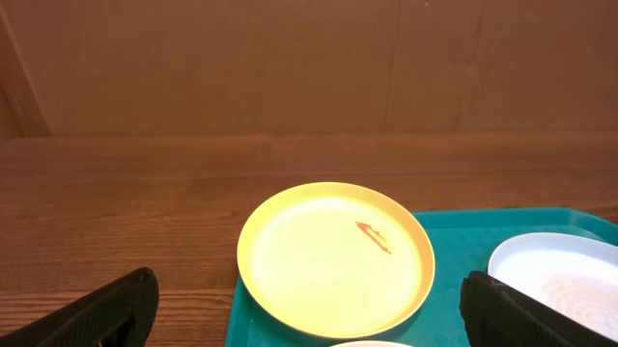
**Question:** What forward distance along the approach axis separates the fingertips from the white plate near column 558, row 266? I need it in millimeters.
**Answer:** 167

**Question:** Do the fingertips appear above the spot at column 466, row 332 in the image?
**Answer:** Yes

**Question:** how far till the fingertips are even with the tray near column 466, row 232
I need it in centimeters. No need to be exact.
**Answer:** 22

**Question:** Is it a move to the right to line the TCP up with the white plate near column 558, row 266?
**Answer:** Yes

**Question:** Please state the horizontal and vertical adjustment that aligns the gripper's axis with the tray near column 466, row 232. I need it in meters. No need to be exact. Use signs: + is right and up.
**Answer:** (+0.18, -0.15)

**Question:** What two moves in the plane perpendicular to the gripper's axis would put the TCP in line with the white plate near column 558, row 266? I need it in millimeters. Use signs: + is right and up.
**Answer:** (+248, -146)

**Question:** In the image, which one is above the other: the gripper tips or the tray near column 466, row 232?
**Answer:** The tray near column 466, row 232

